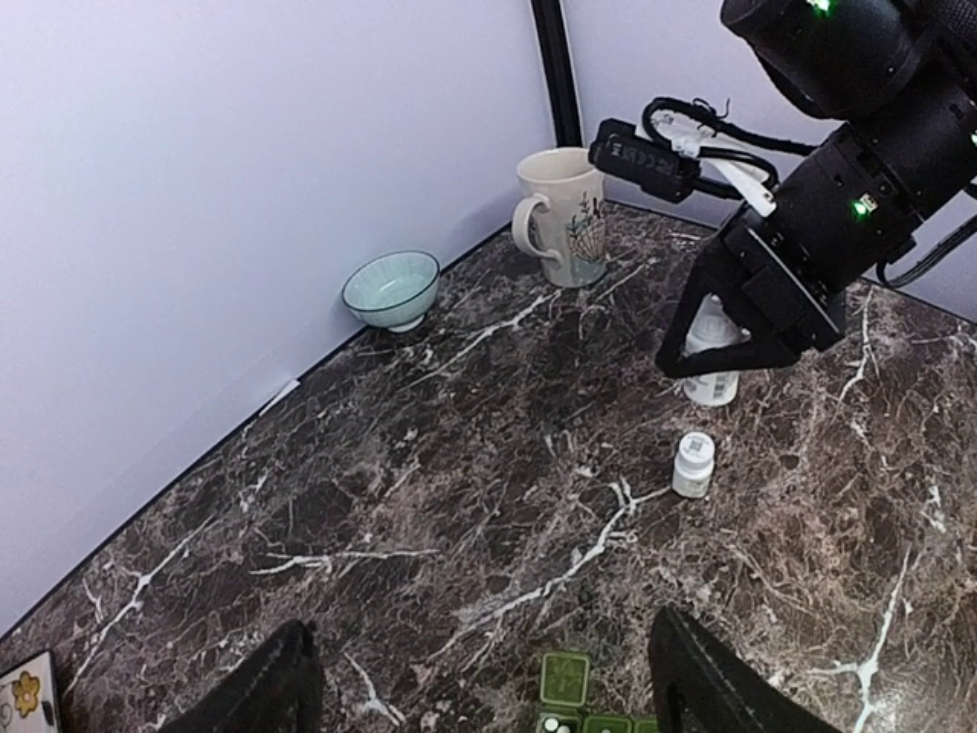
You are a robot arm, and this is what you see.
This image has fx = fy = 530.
If this photo were flipped top-to-bottom, which side of the marble would the lid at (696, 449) be on: right or left?
Right.
Suppose the lid is slid to the right in the camera's view while the gripper stays still. Relative to the gripper, is the lid moving away from it or toward it?
Away from it.
